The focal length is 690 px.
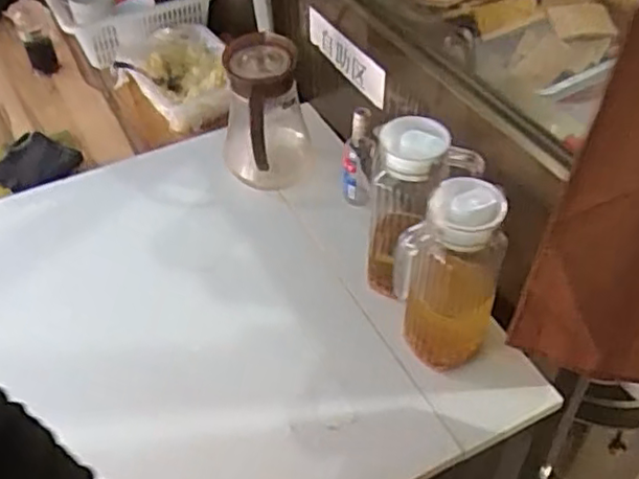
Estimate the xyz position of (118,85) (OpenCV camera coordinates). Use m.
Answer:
(-0.374, -0.288, 1.297)

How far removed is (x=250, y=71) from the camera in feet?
2.985

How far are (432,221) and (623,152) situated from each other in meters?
0.199

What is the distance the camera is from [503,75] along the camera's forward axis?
82.7cm

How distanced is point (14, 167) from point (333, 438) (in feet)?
2.392

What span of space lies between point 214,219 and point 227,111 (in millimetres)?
211

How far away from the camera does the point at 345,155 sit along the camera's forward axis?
97.5cm

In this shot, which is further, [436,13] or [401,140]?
[436,13]

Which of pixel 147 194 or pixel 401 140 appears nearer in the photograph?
pixel 401 140

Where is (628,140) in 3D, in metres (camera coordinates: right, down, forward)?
(0.218, -0.070, 0.481)

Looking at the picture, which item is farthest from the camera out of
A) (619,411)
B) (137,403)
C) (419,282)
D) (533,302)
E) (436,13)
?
(619,411)

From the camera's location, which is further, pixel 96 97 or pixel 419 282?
pixel 96 97

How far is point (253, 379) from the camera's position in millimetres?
815

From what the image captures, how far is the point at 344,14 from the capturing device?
37.95 inches

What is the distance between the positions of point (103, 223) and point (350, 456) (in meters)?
0.504

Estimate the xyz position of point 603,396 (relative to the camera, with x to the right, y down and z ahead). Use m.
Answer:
(0.479, 0.265, 1.150)

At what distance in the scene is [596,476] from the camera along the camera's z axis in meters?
1.104

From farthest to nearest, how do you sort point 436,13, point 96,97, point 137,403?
point 96,97 > point 436,13 > point 137,403

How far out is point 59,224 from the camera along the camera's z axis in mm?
1012

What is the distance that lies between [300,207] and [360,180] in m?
0.095

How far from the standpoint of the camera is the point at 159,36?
1285 mm

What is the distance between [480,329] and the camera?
76.7 centimetres

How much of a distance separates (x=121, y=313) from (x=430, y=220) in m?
0.455
